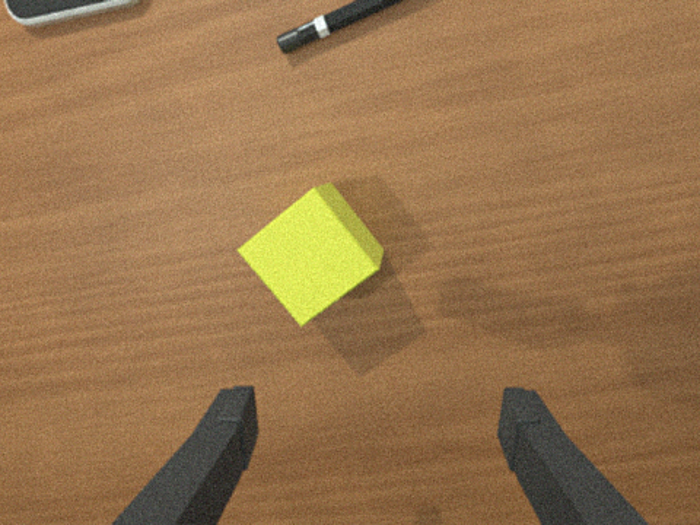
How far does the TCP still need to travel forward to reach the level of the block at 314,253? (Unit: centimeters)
Around 8.1 centimeters to go.

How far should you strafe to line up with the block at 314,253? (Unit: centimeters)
3.0 centimeters to the left to line up with the block at 314,253.

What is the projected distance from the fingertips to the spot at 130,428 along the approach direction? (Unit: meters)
The spot at 130,428: 0.120 meters.

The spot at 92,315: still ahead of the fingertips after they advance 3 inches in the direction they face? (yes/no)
yes

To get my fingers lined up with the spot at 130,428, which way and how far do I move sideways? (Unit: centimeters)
For the spot at 130,428: 16.7 centimeters to the left.

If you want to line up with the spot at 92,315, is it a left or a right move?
From what I can see, left.

